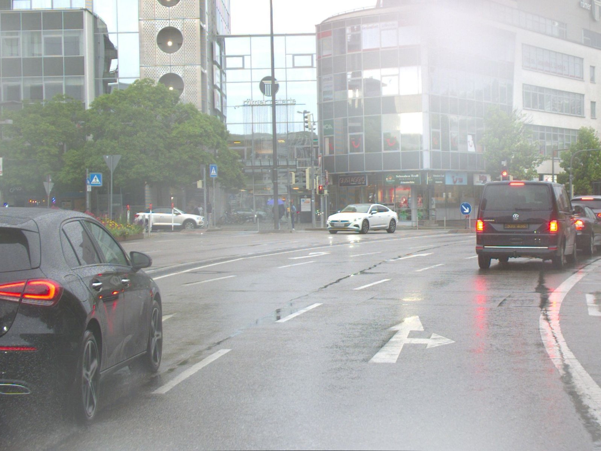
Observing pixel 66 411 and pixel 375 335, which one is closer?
pixel 66 411

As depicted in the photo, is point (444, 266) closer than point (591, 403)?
No

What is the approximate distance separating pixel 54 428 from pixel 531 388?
3941 millimetres

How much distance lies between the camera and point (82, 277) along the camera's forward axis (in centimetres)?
749

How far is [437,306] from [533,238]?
1092cm

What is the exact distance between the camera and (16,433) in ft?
24.6

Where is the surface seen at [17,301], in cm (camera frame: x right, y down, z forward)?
(-166, 44, 758)

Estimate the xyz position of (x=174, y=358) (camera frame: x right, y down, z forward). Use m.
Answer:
(-1.14, 1.20, 11.72)

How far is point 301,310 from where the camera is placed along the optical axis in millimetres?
16614

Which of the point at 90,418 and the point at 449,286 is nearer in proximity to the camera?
the point at 90,418

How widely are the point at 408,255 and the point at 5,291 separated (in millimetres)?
23939

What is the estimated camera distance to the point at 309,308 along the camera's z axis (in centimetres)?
1698

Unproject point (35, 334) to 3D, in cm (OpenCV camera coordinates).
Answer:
(-155, 63, 752)

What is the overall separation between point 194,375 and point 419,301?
7865 millimetres

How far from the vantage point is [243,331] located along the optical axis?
14.0 m

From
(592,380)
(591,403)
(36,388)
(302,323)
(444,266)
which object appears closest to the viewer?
(36,388)

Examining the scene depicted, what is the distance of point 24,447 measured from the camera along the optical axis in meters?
7.44

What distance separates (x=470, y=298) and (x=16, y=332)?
457 inches

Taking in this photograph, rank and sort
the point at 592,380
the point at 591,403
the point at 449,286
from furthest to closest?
the point at 449,286
the point at 592,380
the point at 591,403

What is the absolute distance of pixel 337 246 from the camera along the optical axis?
1446 inches

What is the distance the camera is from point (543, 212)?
1084 inches

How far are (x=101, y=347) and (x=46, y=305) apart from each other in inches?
17.3

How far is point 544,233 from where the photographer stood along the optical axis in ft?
90.3
